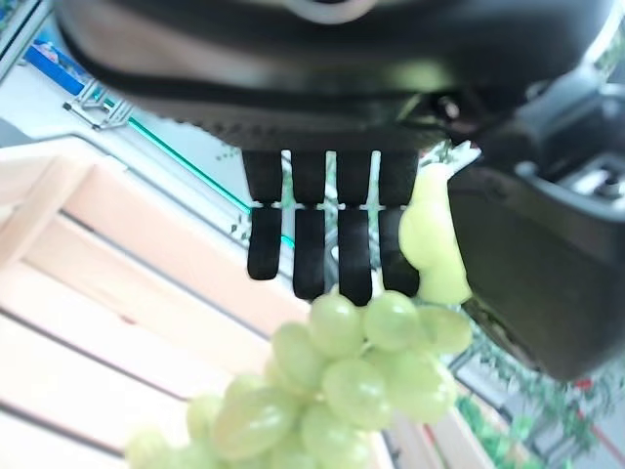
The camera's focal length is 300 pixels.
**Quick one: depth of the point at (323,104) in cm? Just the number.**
5.4

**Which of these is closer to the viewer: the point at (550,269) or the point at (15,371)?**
point at (550,269)

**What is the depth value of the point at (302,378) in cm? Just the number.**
8.0

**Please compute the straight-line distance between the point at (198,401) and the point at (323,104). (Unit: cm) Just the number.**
9.4

